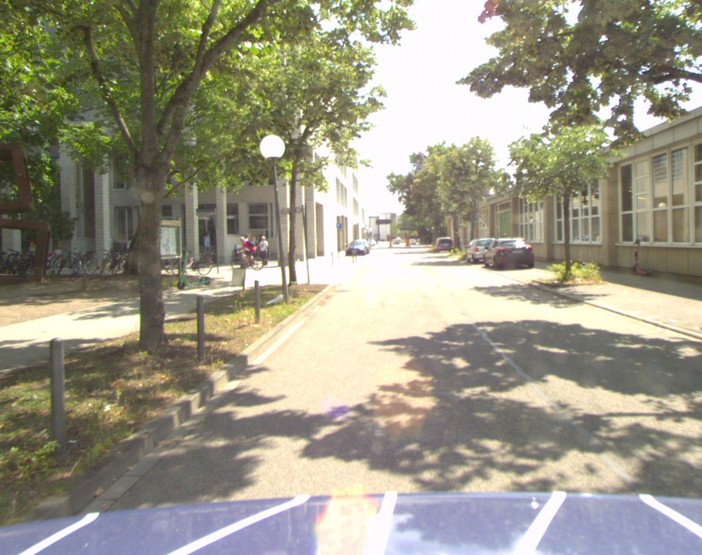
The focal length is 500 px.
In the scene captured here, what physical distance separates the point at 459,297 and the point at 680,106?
7194 mm

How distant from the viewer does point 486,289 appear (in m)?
15.6

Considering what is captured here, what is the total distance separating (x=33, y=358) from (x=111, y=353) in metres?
1.03

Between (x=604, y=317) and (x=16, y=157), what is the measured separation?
61.0 ft

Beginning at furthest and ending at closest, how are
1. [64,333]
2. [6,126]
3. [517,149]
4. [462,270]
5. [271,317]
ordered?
[462,270] > [517,149] > [6,126] > [271,317] > [64,333]

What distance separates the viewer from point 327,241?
46729 millimetres

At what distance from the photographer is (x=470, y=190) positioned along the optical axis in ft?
99.3

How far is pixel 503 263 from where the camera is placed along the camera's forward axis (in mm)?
22274

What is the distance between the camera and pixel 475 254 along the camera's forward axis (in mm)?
28244

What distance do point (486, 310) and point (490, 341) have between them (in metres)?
3.39

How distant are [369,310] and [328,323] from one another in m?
1.92

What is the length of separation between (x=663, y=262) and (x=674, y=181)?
104 inches

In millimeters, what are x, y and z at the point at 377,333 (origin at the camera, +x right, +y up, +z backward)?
(543, -985, -9101)

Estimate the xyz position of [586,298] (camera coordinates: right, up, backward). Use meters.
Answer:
(6.25, -0.53, -12.61)

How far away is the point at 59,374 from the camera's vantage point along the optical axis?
646 centimetres

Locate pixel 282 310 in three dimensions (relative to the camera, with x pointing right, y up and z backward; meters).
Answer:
(-1.42, -0.70, -11.21)

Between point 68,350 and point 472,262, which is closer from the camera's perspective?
point 68,350

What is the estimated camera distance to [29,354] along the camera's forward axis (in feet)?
25.2

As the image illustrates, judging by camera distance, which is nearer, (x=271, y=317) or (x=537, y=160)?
(x=271, y=317)

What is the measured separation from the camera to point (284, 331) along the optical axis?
9.17 m

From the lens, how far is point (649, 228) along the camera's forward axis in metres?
16.6

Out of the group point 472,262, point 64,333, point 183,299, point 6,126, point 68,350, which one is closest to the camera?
point 68,350

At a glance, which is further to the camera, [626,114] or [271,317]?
[271,317]
